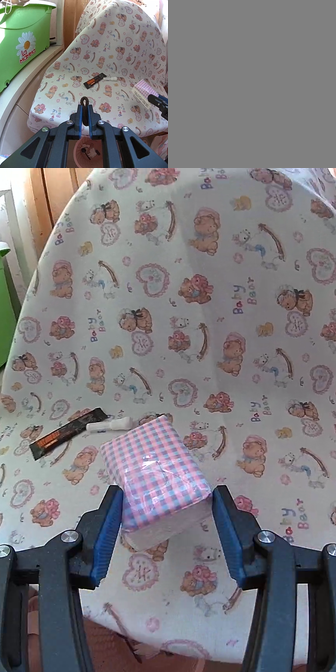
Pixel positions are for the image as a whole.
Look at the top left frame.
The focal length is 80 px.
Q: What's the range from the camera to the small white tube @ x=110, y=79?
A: About 26.3 cm.
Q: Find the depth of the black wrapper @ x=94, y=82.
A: About 24.8 cm.
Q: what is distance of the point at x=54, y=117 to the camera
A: About 16.0 cm.
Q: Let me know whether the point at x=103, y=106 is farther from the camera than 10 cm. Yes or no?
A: Yes.
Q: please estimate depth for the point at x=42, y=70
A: About 31.0 cm.
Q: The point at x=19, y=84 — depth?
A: About 19.3 cm.
